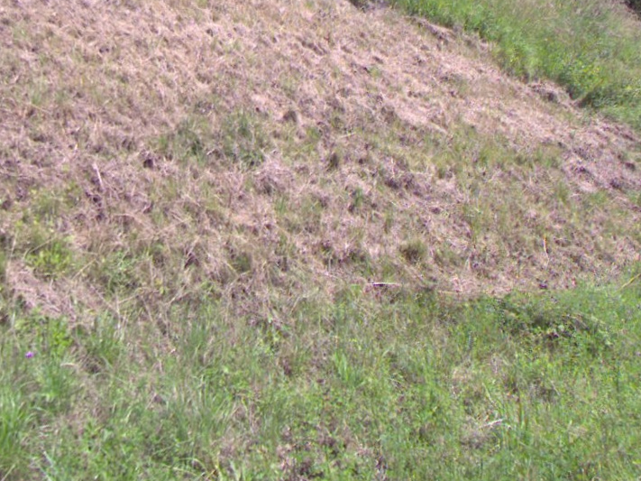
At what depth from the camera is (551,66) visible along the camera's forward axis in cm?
1187

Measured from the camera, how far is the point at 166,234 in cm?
458

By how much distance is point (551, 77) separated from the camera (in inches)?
466

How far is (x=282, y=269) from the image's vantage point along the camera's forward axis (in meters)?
5.09

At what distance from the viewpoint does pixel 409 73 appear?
29.9 feet

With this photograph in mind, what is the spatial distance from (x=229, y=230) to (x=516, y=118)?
5.36m

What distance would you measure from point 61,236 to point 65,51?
2087 mm

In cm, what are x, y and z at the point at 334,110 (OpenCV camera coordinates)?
(11, -101, 730)

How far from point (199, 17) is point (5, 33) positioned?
2300 millimetres

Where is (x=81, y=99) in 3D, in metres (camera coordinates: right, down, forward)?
(-1.49, -0.84, 5.39)

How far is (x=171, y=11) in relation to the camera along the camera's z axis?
723 centimetres

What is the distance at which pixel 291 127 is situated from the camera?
21.5 feet

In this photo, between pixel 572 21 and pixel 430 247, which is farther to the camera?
pixel 572 21

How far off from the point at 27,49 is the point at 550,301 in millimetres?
3615

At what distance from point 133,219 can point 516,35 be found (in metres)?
8.30

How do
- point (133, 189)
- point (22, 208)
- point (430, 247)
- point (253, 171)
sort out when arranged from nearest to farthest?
point (22, 208), point (133, 189), point (253, 171), point (430, 247)

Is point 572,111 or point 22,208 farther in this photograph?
point 572,111

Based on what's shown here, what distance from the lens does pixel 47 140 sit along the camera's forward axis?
4.84 metres

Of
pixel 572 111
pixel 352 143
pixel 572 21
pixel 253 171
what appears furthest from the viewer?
pixel 572 21

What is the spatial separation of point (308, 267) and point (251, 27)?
3343 millimetres

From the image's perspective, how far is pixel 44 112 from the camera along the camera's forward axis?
16.5ft

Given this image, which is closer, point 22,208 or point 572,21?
point 22,208

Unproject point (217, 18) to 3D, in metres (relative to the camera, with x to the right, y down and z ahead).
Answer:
(-0.90, -1.86, 7.67)
